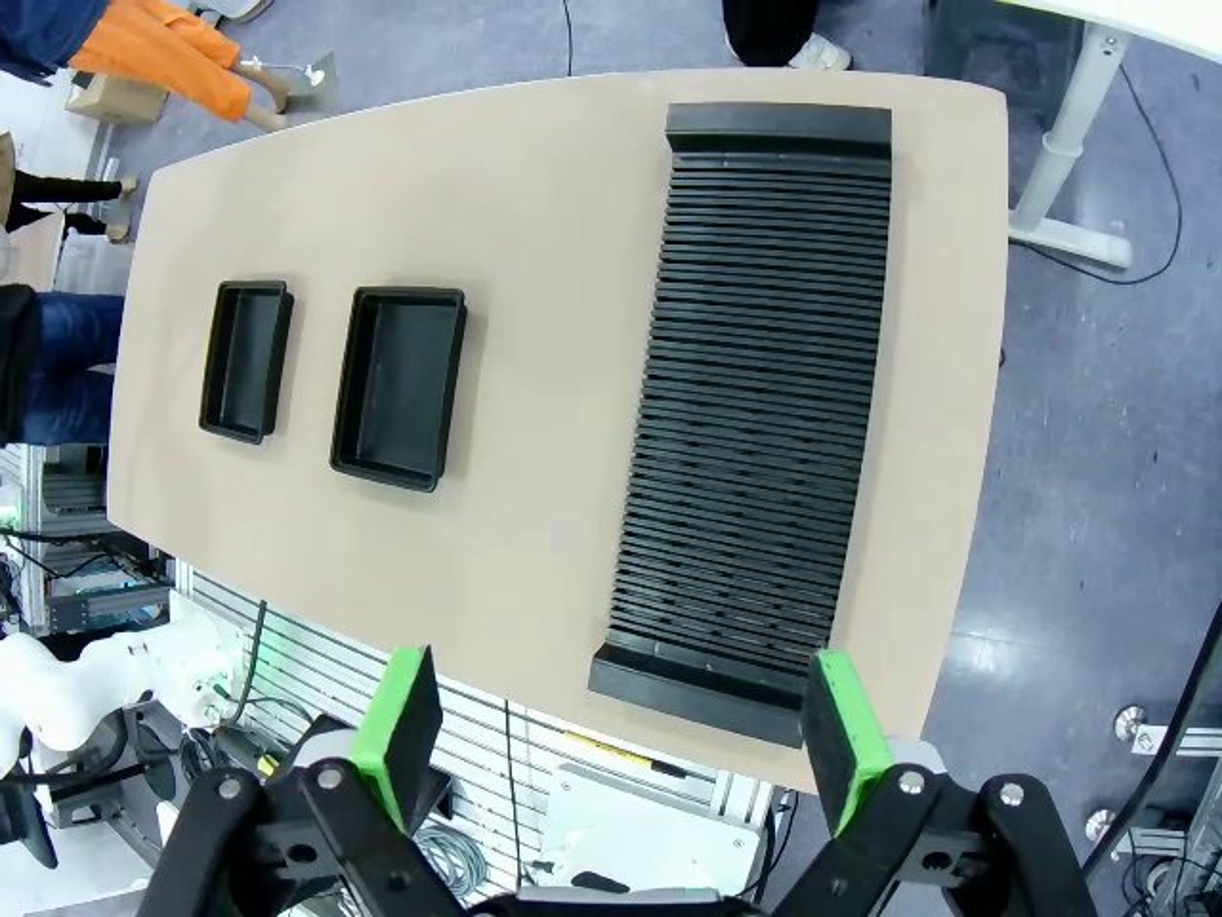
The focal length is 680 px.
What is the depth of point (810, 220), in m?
0.483
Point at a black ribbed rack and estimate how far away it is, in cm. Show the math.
Pixel: (757, 390)
Edges: (642, 401), (865, 432)
Size in pixels = √((865 − 642)² + (432 − 401)²) = 225 px
Physical size ≈ 17.6 cm
Depth = focal length × physical size ÷ size in pixels = 680 × 17.6 ÷ 225 = 53.2 cm
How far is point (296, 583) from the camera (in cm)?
73.6
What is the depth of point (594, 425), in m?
0.583
